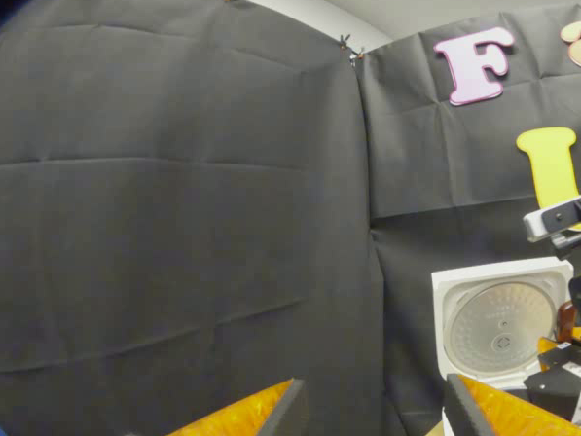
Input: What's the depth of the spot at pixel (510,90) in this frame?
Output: 73.1 cm.
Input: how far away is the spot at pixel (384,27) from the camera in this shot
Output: 266.2 cm.
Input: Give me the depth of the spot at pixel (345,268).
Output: 95.2 cm.
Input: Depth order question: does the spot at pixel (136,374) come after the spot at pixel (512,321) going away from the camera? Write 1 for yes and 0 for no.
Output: 1
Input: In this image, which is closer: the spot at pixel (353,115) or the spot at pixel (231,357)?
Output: The spot at pixel (231,357).
